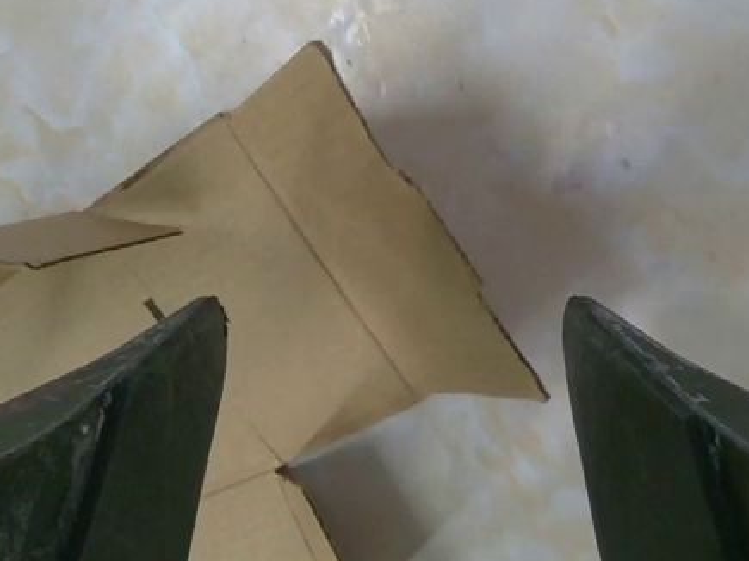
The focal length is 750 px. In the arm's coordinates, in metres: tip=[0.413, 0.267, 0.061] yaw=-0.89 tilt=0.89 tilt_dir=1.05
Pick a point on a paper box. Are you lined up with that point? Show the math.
Paper box: pixel (274, 221)
Going straight down, the gripper lands at: (463, 286)
Gap right in the image ~ -0.056 m
Gap up in the image ~ 0.015 m
Image right, in the arm's axes = (cos(yaw), sin(yaw)) = (cos(-0.89), sin(-0.89)) = (0.629, -0.777)
Image up, in the arm's axes = (-sin(yaw), cos(yaw)) = (0.777, 0.629)
Move = gap right * image right + gap up * image up = -0.056 * (0.629, -0.777) + 0.015 * (0.777, 0.629) = (-0.024, 0.053) m
Target = tip + move = (0.413, 0.267) + (-0.024, 0.053) = (0.389, 0.320) m
Distance to move = sqrt((-0.024)**2 + 0.053**2) = 0.058 m
Lined up (within 0.02 m)? 0.058 >= 0.02, so no
